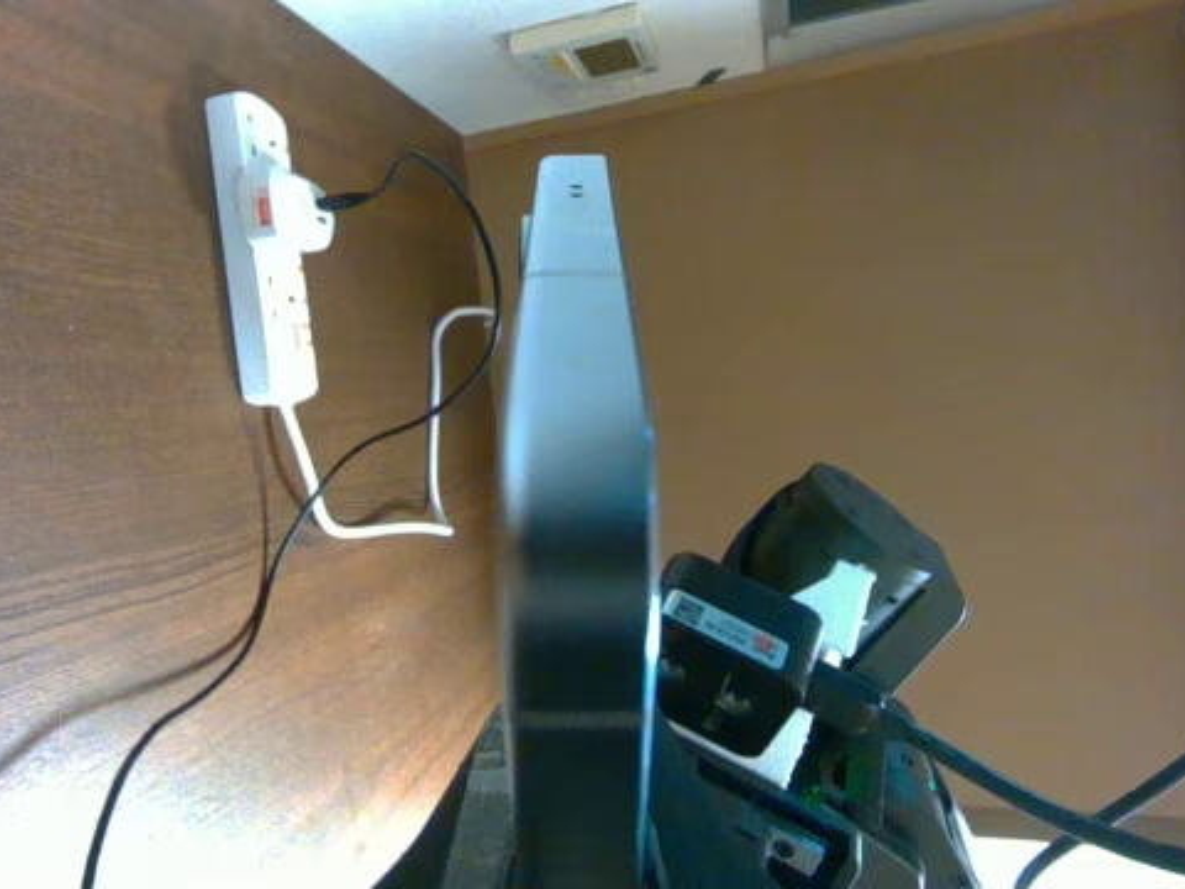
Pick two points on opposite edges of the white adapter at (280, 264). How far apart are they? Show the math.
True size ≈ 20.4 cm
Opposite edges: (259, 99), (298, 400)
Apparent size = √((298 - 259)² + (400 - 99)²) = 304 px
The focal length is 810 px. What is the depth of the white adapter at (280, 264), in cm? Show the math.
Depth = focal length · true size / apparent size = 810 · 20.4 / 304 = 54.4 cm
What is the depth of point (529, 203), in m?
0.97
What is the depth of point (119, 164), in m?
0.45
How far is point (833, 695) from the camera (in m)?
0.20
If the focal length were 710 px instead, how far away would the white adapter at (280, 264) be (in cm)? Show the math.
Depth = focal length · true size / apparent size = 710 · 20.4 / 304 = 47.6 cm
